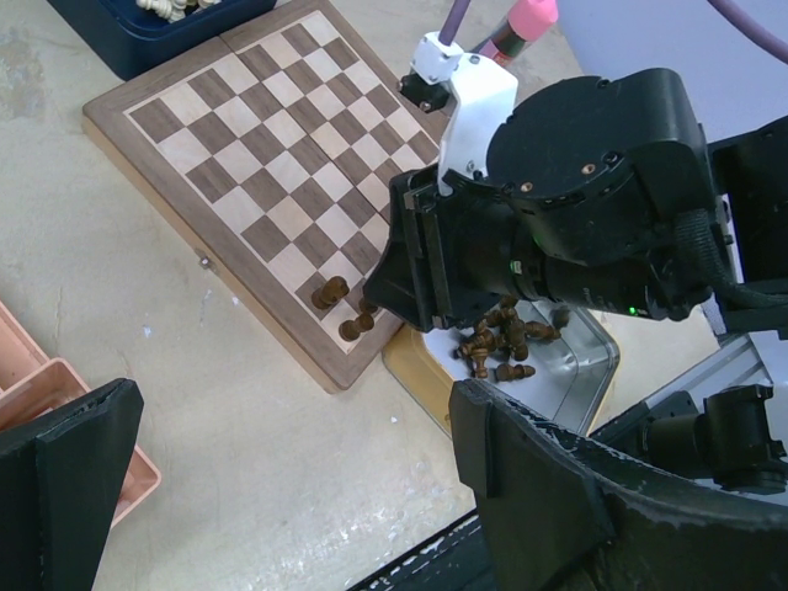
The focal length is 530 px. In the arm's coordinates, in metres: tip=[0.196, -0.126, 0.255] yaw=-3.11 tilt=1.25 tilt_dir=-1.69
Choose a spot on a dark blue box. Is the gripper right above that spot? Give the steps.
Dark blue box: at (131, 37)
Going straight down, the gripper lands at: (158, 460)
Error right in the picture ≈ -0.066 m
Error up in the picture ≈ 0.293 m
Picture right, in the arm's axes = (cos(yaw), sin(yaw)) = (cos(-3.11), sin(-3.11)) = (-1.000, -0.032)
Picture up, in the arm's axes = (-sin(yaw), cos(yaw)) = (0.032, -1.000)
Move = error right × picture right + error up × picture up = -0.066 × (-1.000, -0.032) + 0.293 × (0.032, -1.000) = (0.075, -0.291) m
Target = tip + move = (0.196, -0.126) + (0.075, -0.291) = (0.271, -0.417) m
Distance to move = √(0.075² + (-0.291)²) = 0.301 m
Lined up (within 0.02 m)? 0.301 ≥ 0.02, so no
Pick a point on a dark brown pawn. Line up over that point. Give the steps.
Dark brown pawn: at (334, 289)
Going straight down, the gripper lands at: (158, 460)
Error right in the picture ≈ 0.106 m
Error up in the picture ≈ 0.126 m
Picture right, in the arm's axes = (cos(yaw), sin(yaw)) = (cos(-3.11), sin(-3.11)) = (-1.000, -0.032)
Picture up, in the arm's axes = (-sin(yaw), cos(yaw)) = (0.032, -1.000)
Move = error right × picture right + error up × picture up = 0.106 × (-1.000, -0.032) + 0.126 × (0.032, -1.000) = (-0.102, -0.129) m
Target = tip + move = (0.196, -0.126) + (-0.102, -0.129) = (0.094, -0.255) m
Distance to move = √((-0.102)² + (-0.129)²) = 0.164 m
Already lined up (within 0.02 m)? 0.164 ≥ 0.02, so no
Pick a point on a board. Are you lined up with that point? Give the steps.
Board: at (265, 132)
Going straight down, the gripper lands at: (158, 460)
Error right in the picture ≈ 0.049 m
Error up in the picture ≈ 0.266 m
Picture right, in the arm's axes = (cos(yaw), sin(yaw)) = (cos(-3.11), sin(-3.11)) = (-1.000, -0.032)
Picture up, in the arm's axes = (-sin(yaw), cos(yaw)) = (0.032, -1.000)
Move = error right × picture right + error up × picture up = 0.049 × (-1.000, -0.032) + 0.266 × (0.032, -1.000) = (-0.040, -0.268) m
Target = tip + move = (0.196, -0.126) + (-0.040, -0.268) = (0.156, -0.394) m
Distance to move = √((-0.040)² + (-0.268)²) = 0.271 m
Lined up (within 0.02 m)? 0.271 ≥ 0.02, so no
